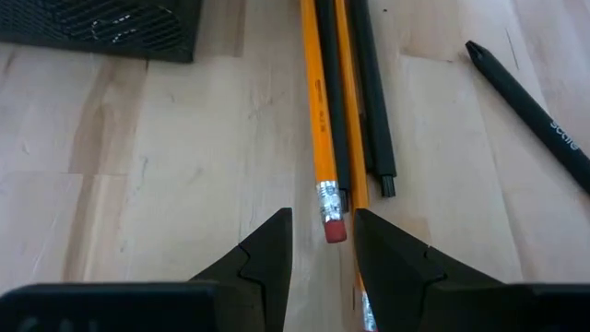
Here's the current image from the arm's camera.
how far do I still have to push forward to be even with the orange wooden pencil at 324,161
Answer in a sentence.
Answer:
The approach-axis offset between the TCP and the orange wooden pencil at 324,161 is 23 mm.
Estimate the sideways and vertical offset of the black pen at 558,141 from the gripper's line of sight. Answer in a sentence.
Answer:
In the plane normal to the approach direction, the tool must move to align with the black pen at 558,141 by 129 mm to the right and 15 mm up.
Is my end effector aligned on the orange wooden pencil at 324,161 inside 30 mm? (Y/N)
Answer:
Y
